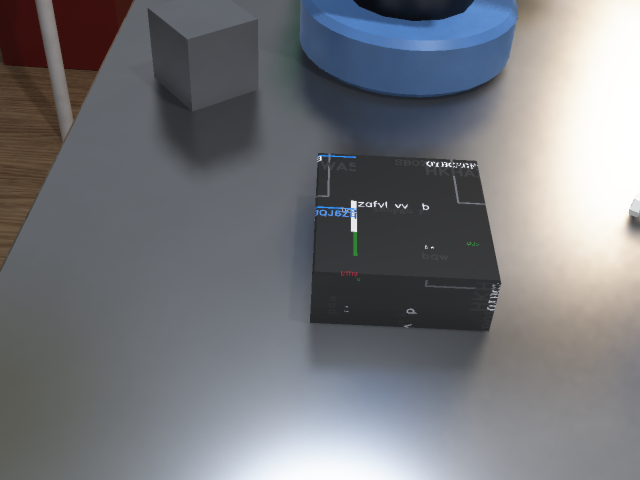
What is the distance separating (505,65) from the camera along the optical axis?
490 millimetres

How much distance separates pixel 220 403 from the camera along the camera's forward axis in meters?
0.301

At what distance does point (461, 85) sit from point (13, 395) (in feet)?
0.948

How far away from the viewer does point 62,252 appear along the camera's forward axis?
1.176 ft

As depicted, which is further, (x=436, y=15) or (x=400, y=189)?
(x=436, y=15)

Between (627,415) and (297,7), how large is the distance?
0.349 meters

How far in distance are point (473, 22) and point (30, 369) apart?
0.299 m

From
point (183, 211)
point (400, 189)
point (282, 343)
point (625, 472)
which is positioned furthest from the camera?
point (183, 211)

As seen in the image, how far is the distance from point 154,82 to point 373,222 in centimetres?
19.1

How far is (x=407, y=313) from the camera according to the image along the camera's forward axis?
0.327 m

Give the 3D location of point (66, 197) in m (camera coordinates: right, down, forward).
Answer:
(-0.118, -0.020, 0.387)

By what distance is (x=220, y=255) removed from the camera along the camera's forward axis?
36.1 cm

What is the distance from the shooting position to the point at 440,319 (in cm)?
32.9

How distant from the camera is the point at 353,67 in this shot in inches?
18.16

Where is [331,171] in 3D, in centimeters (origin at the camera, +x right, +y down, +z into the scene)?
(0.5, -3.0, 36.3)

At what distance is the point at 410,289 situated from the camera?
0.319 metres

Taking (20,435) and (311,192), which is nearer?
(20,435)
